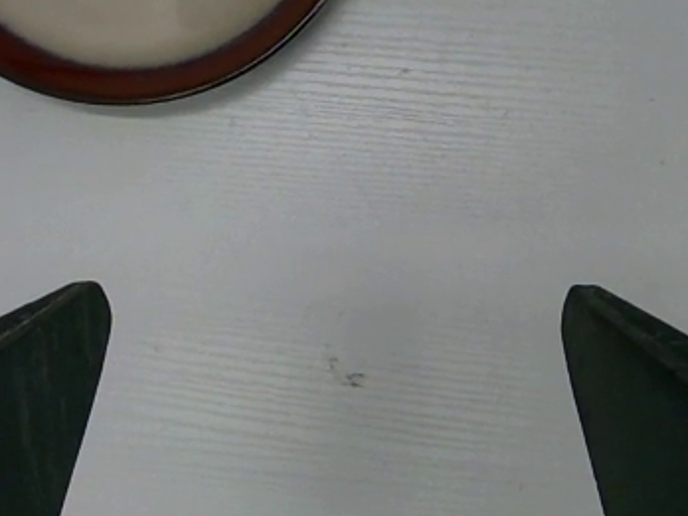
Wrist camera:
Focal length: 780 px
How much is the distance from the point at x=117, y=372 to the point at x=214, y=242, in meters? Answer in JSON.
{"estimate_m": 0.070}
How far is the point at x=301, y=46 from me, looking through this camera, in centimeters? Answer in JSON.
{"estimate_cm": 31.6}
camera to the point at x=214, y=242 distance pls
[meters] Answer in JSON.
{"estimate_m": 0.326}
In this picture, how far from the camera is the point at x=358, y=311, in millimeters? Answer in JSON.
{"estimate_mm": 325}
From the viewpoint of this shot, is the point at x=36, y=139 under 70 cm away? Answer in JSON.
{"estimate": true}
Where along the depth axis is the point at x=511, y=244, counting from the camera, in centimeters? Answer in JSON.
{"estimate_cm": 31.9}
